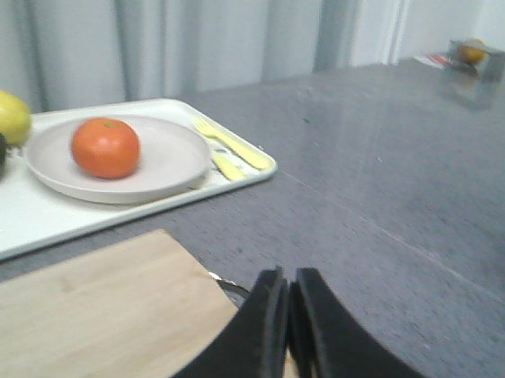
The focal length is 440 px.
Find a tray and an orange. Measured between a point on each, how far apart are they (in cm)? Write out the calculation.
Tray: pixel (39, 215), depth: about 42.4 cm
Orange: pixel (104, 147), depth: about 46.0 cm
Offset in the image plane: about 8.4 cm
Depth offset = 46.0 - 42.4 = 3.6 cm
Distance = sqrt(offset in the image plane^2 + depth offset^2) = sqrt(8.4^2 + 3.6^2) = 9.1 cm
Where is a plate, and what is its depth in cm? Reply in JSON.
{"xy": [174, 153], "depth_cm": 57.5}
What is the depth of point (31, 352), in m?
0.286
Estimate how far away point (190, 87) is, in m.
0.811
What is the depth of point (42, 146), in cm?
51.1
